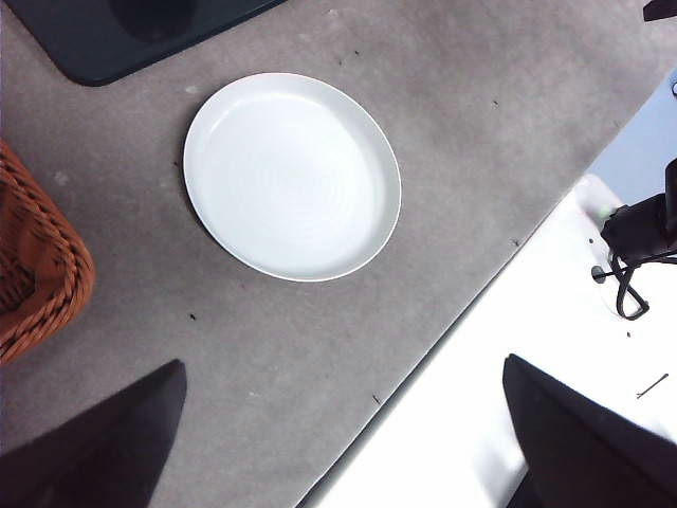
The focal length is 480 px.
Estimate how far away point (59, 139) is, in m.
0.356
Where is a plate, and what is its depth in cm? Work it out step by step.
Location: (293, 175)
Edge pixels: (211, 96), (373, 257)
Size in pixels = √((373 − 211)² + (257 − 96)²) = 228 px
Real size ≈ 18.9 cm
Distance = focal length × real size ÷ size in pixels = 480 × 18.9 ÷ 228 = 39.8 cm
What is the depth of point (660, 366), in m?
0.514
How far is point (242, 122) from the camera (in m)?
0.409
